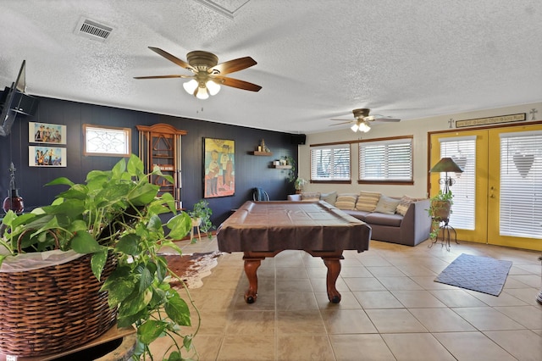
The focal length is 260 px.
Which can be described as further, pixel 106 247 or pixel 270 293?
pixel 270 293

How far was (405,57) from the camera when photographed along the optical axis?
8.66 ft

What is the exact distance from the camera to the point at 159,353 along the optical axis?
1.99 metres

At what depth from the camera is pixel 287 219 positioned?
9.44ft

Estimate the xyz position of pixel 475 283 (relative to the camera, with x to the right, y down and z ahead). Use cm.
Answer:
(249, 125, 313)

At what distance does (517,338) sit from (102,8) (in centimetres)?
412

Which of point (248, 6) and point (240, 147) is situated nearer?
point (248, 6)

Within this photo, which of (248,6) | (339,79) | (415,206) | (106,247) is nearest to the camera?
(106,247)

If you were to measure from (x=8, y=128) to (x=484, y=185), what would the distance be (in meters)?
7.69

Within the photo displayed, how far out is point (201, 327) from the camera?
89.4 inches

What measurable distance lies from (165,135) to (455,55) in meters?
4.70

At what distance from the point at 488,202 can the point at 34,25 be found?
22.3 ft

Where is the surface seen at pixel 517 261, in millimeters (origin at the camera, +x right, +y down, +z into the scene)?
(3764, 1233, 3924)

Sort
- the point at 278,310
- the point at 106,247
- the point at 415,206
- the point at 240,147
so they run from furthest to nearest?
the point at 240,147 > the point at 415,206 > the point at 278,310 > the point at 106,247

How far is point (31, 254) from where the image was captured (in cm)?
51

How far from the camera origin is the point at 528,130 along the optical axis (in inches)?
174

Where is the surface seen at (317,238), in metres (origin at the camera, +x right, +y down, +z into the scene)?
(0.44, 0.55, 2.43)

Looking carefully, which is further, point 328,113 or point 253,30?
point 328,113

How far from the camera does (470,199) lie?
5.04 meters

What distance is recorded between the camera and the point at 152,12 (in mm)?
1905

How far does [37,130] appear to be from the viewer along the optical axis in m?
3.83

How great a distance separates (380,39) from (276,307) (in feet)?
8.97

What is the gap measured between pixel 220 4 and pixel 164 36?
697 millimetres
